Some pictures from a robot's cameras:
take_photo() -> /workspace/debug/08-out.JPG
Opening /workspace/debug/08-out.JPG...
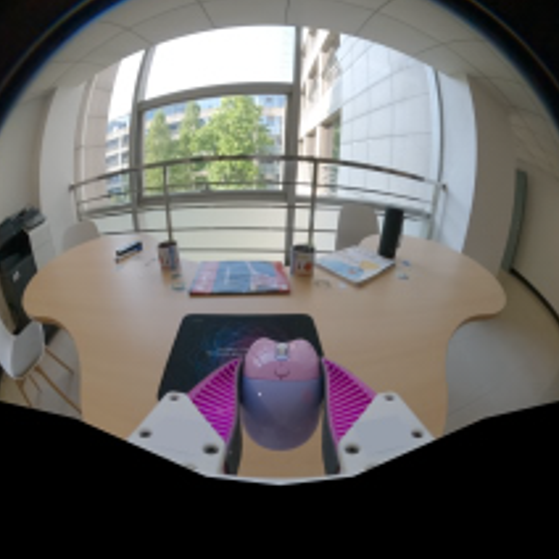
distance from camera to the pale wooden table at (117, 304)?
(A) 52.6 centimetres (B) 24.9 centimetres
A
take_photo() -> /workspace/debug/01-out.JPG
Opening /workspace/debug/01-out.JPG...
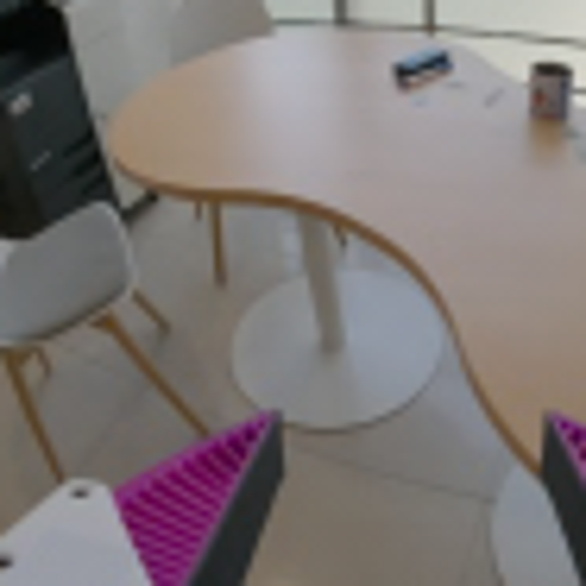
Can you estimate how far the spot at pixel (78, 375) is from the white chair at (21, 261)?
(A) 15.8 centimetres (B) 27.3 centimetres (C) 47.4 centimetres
C
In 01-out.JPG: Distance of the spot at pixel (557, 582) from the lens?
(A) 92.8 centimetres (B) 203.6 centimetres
A
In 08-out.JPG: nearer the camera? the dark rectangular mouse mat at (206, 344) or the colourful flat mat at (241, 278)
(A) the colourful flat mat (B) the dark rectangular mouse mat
B
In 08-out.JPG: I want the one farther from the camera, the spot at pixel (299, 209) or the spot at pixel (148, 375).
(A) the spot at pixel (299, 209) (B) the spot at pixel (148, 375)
A
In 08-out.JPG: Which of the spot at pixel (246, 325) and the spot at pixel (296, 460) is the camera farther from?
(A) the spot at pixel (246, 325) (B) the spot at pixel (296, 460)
A
